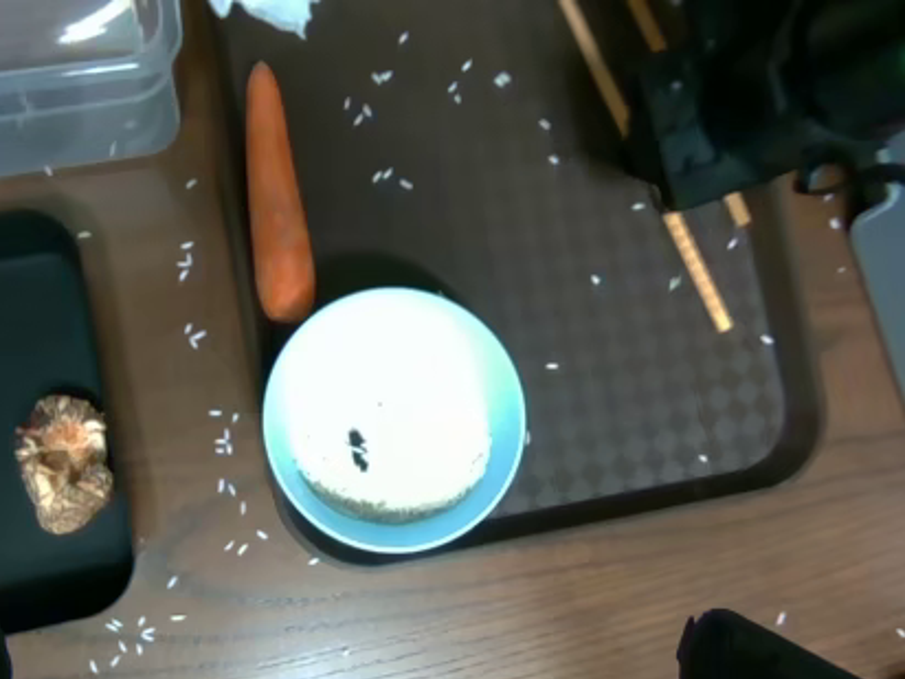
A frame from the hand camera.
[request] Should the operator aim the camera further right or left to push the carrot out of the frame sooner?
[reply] right
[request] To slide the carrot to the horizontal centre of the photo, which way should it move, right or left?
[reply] right
